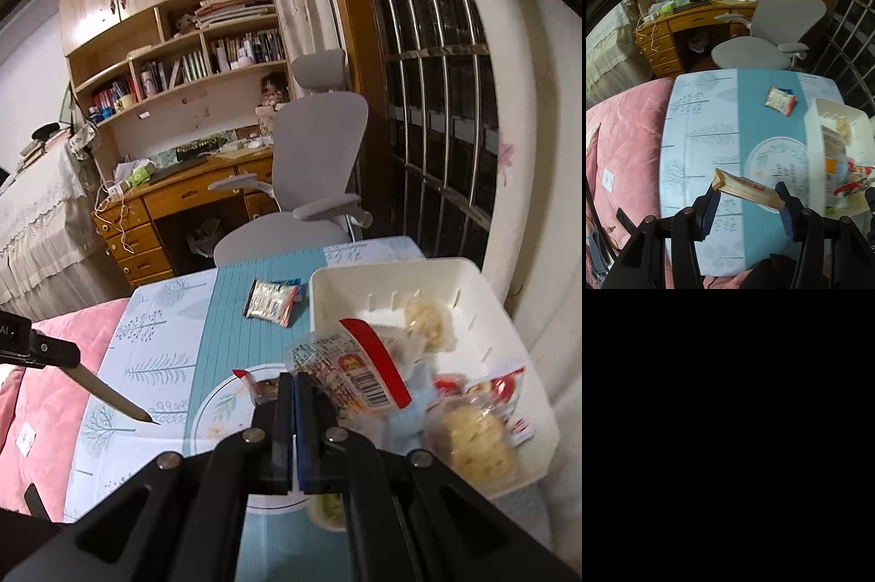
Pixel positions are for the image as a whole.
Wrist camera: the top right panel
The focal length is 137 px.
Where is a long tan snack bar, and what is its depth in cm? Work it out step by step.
Pixel: (747, 189)
Edge pixels: (713, 178), (783, 201)
Size in the image = sqrt((783 - 713)^2 + (201 - 178)^2) = 74 px
True size ≈ 5.4 cm
Distance = focal length * true size / size in the image = 137 * 5.4 / 74 = 10.0 cm
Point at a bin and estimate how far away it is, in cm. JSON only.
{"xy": [813, 142], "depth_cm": 32.1}
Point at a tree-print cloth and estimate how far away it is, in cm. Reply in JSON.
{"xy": [700, 124], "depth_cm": 36.7}
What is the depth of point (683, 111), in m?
0.375
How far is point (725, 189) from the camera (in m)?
0.096
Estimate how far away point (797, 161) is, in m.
0.353
